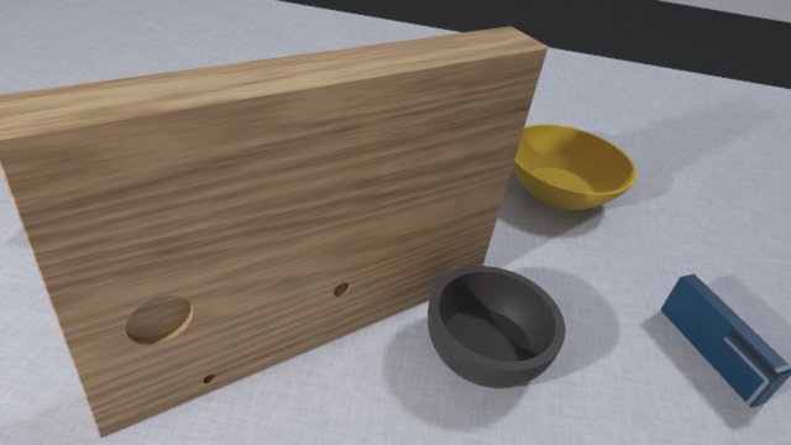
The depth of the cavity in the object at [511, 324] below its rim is 2 cm.
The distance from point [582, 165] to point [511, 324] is 18 cm.
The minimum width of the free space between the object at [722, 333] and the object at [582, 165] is 7 cm.
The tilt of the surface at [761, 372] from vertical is 0°.
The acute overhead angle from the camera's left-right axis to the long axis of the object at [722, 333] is 70°.
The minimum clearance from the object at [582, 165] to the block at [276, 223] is 7 cm.
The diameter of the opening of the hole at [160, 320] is 2 cm.
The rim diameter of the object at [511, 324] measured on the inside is 6 cm.
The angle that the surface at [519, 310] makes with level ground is 67°.
